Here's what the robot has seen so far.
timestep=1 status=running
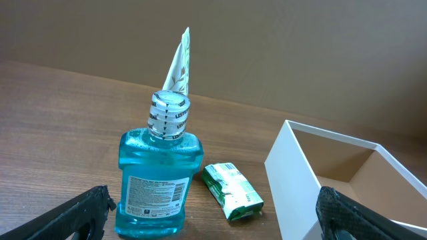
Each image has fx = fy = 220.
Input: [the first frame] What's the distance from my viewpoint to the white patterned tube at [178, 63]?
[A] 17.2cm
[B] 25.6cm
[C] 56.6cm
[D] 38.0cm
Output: [B]
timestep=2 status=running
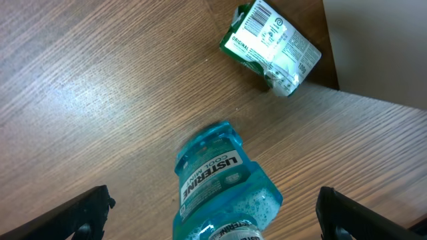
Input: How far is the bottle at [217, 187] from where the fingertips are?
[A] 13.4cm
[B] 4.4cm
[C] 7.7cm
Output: [B]
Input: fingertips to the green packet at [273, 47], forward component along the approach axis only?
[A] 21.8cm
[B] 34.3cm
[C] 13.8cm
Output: [C]
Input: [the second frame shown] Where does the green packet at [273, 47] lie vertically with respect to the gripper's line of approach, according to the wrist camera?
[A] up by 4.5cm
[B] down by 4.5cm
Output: [A]
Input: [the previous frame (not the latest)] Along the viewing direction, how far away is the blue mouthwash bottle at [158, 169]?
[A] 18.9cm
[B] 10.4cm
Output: [A]
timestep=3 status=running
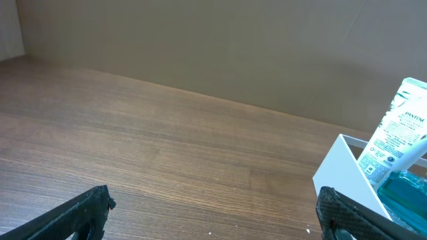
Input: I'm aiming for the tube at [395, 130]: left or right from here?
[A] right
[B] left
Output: [A]
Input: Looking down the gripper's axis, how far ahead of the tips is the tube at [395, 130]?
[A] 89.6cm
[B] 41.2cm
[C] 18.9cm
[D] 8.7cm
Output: [C]
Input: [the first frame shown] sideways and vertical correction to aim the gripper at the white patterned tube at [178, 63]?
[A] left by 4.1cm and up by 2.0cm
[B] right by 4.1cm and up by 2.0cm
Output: [A]
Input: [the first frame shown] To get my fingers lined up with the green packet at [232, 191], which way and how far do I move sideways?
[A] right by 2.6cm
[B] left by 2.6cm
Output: [A]
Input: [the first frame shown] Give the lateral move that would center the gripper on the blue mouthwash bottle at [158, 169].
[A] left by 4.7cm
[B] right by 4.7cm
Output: [A]
